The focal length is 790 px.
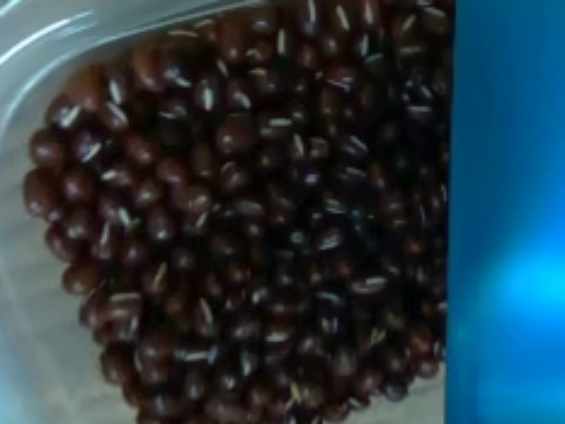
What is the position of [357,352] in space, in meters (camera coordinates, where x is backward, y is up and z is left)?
(-0.169, -0.030, -0.016)

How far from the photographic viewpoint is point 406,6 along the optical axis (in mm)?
161

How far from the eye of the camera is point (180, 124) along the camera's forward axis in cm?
16.0

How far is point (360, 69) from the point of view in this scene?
0.162 metres

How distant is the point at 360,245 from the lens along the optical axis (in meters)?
0.167

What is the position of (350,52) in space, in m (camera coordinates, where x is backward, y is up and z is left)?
(-0.161, 0.032, -0.014)

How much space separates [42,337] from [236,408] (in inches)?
2.66

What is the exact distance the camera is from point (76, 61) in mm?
193

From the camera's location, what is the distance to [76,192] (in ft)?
0.518

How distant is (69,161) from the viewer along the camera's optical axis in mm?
158

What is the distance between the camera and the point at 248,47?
0.519ft

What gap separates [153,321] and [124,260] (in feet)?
0.044

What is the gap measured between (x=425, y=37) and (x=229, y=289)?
65mm

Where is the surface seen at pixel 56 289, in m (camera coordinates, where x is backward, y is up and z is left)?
(-0.211, -0.020, 0.054)

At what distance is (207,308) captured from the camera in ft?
0.538
